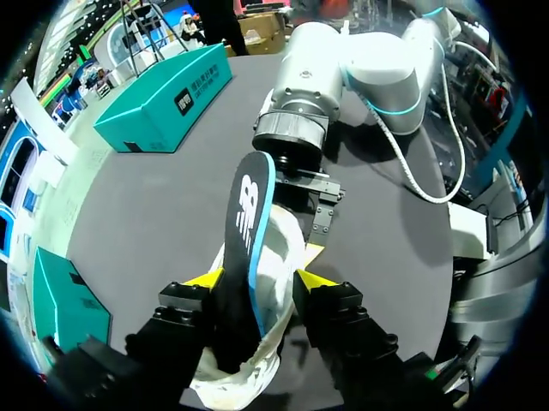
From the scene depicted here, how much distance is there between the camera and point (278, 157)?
0.531ft

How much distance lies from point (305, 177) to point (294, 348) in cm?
22.2

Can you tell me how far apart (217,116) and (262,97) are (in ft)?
0.425

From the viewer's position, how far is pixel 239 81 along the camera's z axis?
1.585 ft

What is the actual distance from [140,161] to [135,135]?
0.255ft

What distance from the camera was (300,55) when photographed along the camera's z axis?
0.586 feet

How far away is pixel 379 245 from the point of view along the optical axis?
0.755ft

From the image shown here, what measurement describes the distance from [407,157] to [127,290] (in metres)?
0.625

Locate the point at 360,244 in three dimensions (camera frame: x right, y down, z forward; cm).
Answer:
(13.5, 5.8, 23.6)

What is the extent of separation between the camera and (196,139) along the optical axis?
0.377 metres

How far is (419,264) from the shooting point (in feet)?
0.666

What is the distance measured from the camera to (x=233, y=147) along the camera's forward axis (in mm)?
347

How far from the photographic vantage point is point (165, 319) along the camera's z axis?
6.1cm

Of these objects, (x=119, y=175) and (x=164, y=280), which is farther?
(x=119, y=175)

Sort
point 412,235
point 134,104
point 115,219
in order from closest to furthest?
point 412,235 < point 115,219 < point 134,104

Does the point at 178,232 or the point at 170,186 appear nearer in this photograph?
the point at 178,232

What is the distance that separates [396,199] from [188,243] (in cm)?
35.8

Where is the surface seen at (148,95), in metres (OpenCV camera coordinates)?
(-0.440, -0.404, 0.471)

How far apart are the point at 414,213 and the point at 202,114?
1.756 feet

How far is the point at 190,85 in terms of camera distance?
340mm

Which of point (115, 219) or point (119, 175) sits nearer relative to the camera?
point (115, 219)

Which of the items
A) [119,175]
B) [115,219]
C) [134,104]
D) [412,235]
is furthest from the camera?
[134,104]

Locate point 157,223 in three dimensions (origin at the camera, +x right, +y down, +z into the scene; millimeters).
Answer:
(-207, 36, 294)
